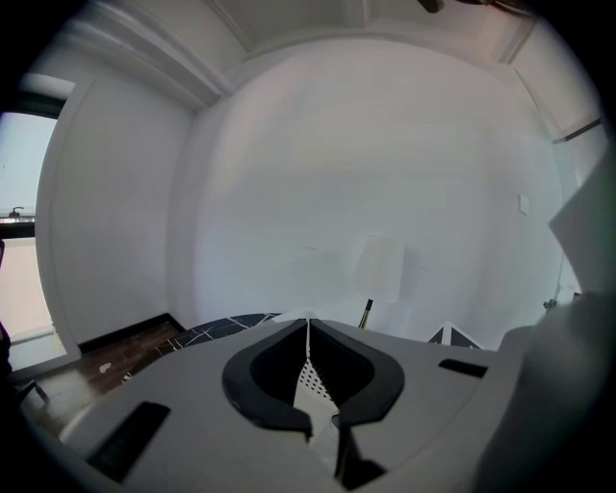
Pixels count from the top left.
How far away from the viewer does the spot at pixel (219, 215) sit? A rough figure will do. 73 cm.
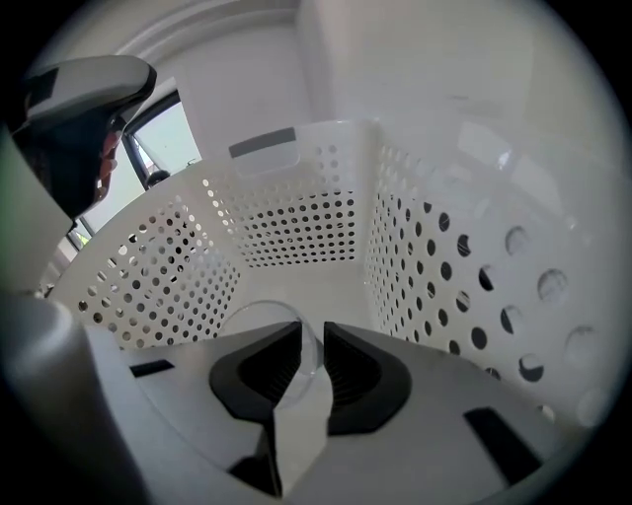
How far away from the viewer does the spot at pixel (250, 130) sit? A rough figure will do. 99 cm.
